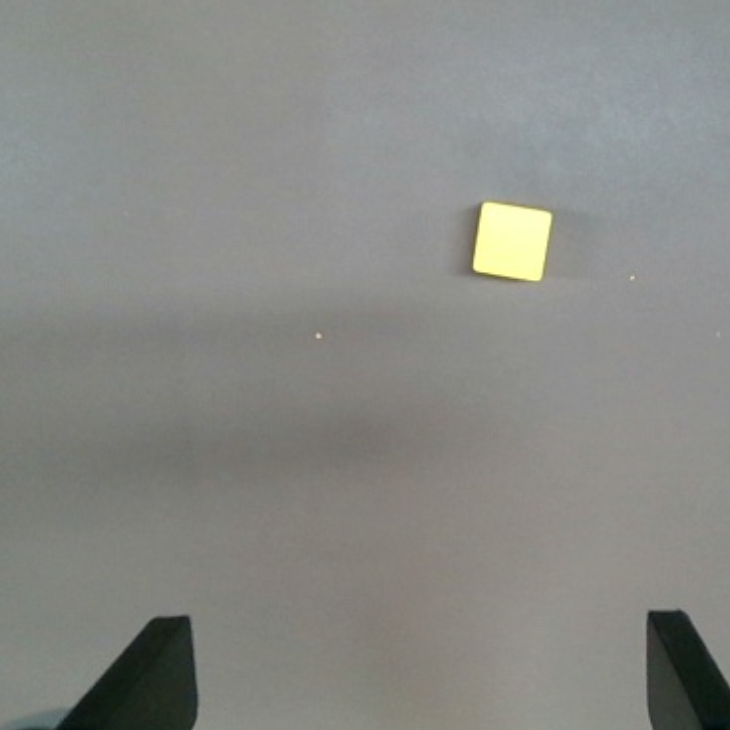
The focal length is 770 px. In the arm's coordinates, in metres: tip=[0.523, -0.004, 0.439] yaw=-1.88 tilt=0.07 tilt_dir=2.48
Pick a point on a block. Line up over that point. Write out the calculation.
Block: at (514, 243)
Where the gripper would land: (465, 322)
Offset right in the image ≈ 0.036 m
Offset up in the image ≈ 0.062 m
Image right, in the arm's axes = (cos(yaw), sin(yaw)) = (cos(-1.88), sin(-1.88)) = (-0.304, -0.953)
Image up, in the arm's axes = (-sin(yaw), cos(yaw)) = (0.953, -0.304)
Move = offset right * image right + offset up * image up = 0.036 * (-0.304, -0.953) + 0.062 * (0.953, -0.304) = (0.048, -0.053) m
New position = tip + move = (0.523, -0.004) + (0.048, -0.053) = (0.571, -0.057) m
Length of the move = sqrt(0.048^2 + (-0.053)^2) = 0.072 m
Lined up before the move (within 0.02 m)? 0.072 >= 0.02, so no
